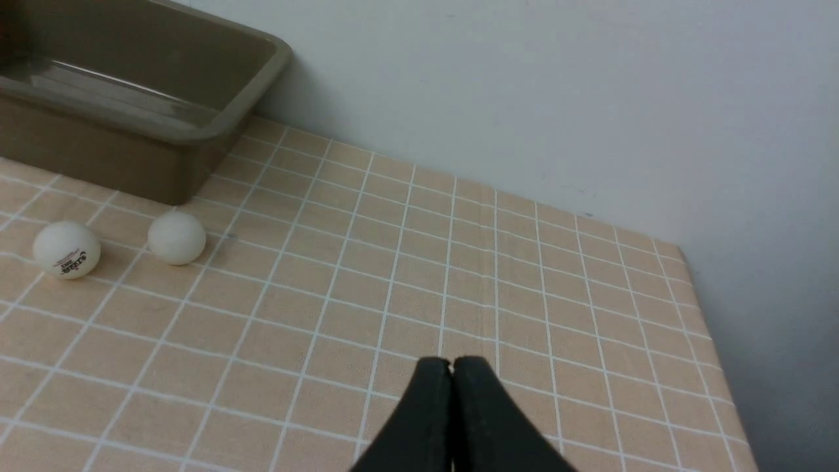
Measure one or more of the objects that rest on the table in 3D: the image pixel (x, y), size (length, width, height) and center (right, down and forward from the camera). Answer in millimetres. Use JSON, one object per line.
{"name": "white ball", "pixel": [67, 250], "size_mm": [38, 28, 36], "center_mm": [-240, 15, 414]}
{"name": "white ball", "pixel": [177, 238], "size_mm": [38, 25, 36], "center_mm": [-181, 6, 451]}

